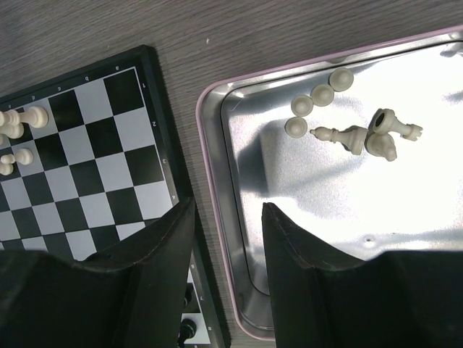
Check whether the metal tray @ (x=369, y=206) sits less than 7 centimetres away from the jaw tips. nope
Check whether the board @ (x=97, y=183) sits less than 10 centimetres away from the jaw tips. nope
